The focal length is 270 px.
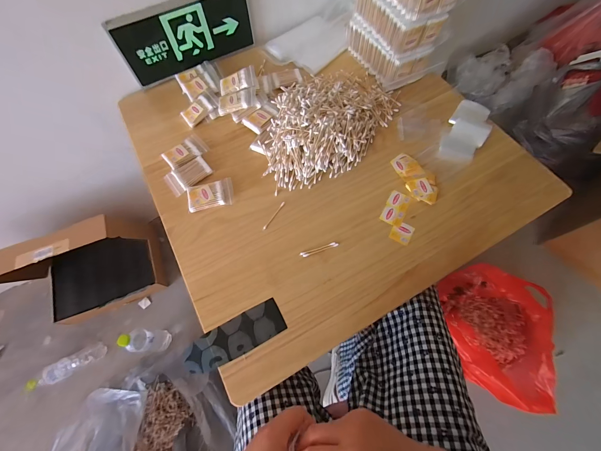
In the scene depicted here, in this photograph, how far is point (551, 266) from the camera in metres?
1.086

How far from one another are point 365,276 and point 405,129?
389mm

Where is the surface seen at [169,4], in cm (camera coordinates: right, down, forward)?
(-29.3, -49.4, 59.7)

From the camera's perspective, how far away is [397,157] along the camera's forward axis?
615 mm

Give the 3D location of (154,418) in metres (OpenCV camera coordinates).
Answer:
(-0.433, 0.573, 0.794)

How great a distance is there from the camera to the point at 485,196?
589mm

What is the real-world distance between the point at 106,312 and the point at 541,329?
4.683 feet

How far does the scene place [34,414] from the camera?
893 mm

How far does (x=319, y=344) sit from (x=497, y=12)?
242.4 cm

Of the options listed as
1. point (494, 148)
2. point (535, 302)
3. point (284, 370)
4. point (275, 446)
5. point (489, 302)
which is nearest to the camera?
point (275, 446)

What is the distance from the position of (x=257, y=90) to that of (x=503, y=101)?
4.670ft

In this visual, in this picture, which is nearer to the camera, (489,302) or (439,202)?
(439,202)

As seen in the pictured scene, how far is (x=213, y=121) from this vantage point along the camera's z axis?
2.157 ft

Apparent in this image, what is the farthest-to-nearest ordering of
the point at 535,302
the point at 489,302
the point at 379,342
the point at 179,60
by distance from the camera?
the point at 489,302, the point at 535,302, the point at 179,60, the point at 379,342

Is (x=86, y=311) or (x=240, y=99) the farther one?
(x=86, y=311)

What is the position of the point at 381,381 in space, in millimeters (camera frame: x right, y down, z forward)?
(150, 288, 493)

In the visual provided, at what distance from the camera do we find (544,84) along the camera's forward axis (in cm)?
125.2

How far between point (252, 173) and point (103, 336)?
0.857 m

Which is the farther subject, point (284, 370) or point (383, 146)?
point (383, 146)

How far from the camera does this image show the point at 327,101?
60.9 cm

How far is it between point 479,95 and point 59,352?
222.4 cm

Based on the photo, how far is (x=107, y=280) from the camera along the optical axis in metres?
0.936

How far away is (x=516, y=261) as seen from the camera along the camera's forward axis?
1195 mm
